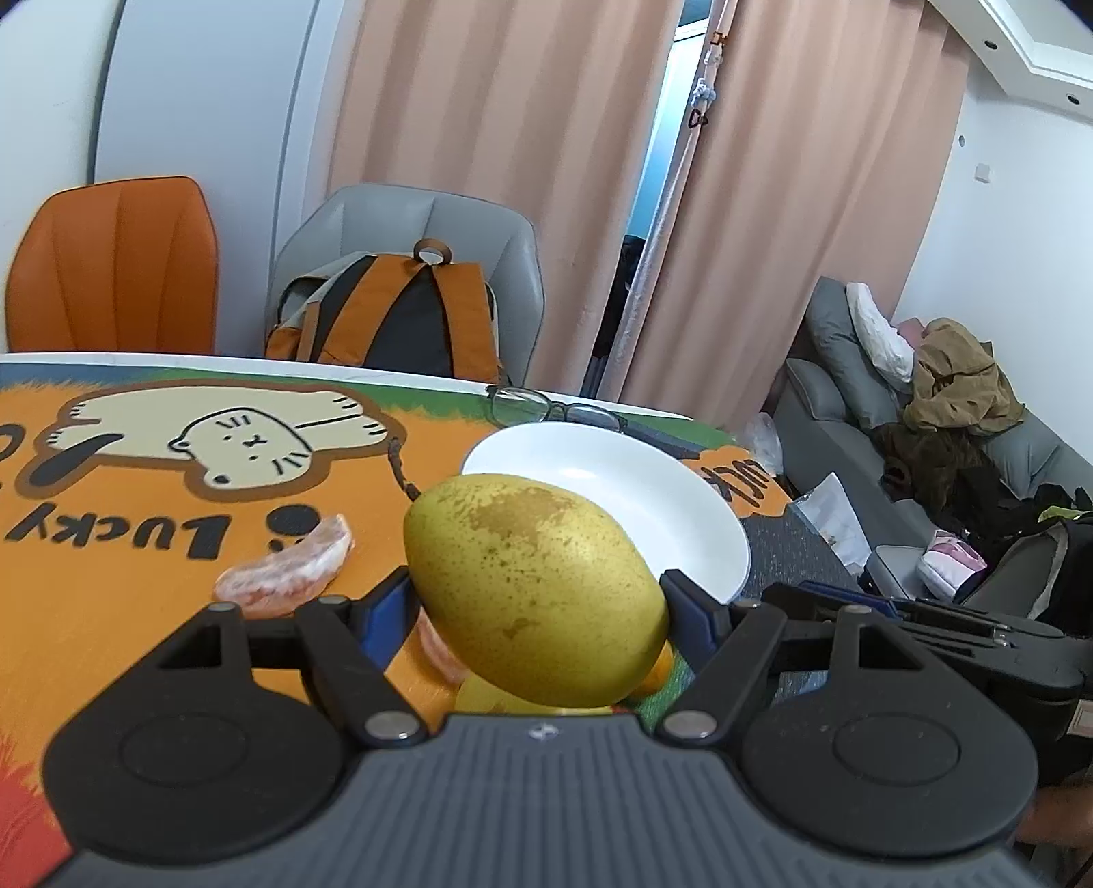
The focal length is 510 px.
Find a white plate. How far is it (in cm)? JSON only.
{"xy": [684, 506], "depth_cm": 38.8}
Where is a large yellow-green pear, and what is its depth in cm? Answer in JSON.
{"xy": [533, 588], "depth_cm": 11.3}
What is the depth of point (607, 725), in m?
0.060
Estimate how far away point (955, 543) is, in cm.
92.7
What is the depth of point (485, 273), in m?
0.803
